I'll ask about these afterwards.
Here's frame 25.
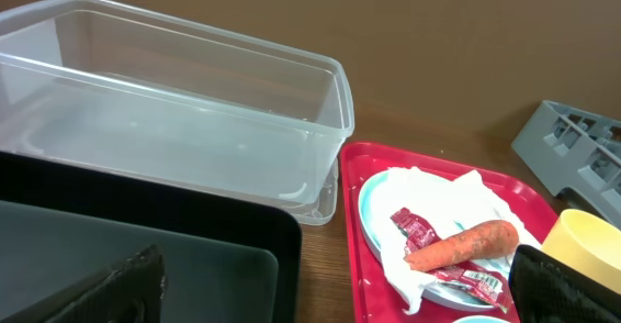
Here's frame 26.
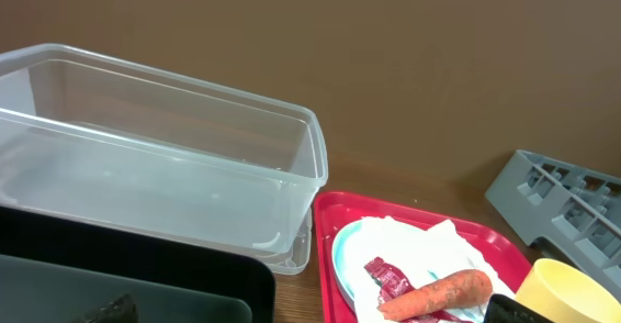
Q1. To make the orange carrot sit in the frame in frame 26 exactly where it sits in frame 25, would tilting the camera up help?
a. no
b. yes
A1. a

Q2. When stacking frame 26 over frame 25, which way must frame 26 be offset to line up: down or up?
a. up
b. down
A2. a

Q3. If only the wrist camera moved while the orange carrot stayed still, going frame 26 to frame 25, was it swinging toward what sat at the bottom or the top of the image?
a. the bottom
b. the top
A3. a

